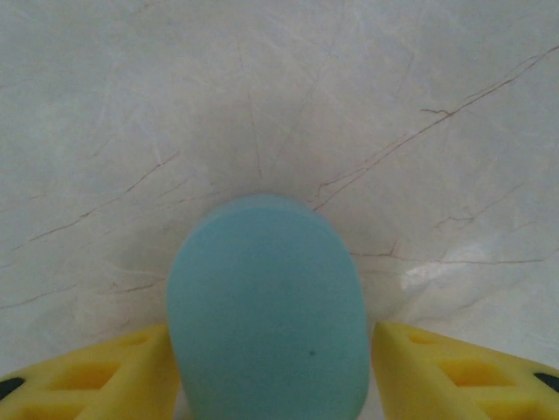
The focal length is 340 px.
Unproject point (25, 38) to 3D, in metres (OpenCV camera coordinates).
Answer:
(-0.057, -0.040, 0.078)

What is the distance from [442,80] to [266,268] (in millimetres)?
66

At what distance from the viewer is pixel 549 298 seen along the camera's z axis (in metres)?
0.100

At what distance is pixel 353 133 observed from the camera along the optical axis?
87 mm

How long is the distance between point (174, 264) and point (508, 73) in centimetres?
9.3

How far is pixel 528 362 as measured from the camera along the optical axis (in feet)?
0.210

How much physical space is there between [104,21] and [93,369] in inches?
2.99

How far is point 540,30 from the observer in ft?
0.279

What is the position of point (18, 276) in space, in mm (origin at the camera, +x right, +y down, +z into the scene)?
(-67, 17, 89)

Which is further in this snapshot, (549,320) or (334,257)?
(549,320)

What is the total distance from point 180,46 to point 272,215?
4.8 cm

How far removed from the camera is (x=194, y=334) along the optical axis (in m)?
0.066

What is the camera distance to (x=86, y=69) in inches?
3.16

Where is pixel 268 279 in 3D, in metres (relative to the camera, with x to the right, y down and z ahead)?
(-0.001, 0.013, 0.065)

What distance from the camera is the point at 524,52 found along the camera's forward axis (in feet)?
0.281

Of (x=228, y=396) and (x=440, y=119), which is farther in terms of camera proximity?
(x=440, y=119)

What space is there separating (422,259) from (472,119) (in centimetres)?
3.9

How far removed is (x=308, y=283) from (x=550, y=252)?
79 mm

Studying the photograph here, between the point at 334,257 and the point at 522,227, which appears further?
the point at 522,227

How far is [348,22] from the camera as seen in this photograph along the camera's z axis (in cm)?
8.2

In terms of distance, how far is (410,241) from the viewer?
94 mm
